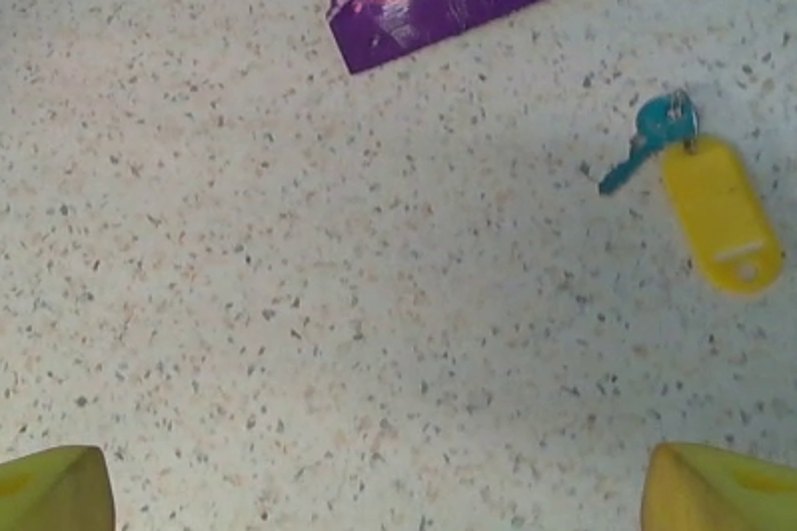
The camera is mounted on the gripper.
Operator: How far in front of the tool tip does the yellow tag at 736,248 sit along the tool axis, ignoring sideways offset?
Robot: About 12.2 centimeters.
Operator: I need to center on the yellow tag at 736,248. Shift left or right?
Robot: Hmm, right.
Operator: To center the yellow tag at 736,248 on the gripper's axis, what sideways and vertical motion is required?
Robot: Move 10.3 centimeters to the right and 3.8 centimeters down.
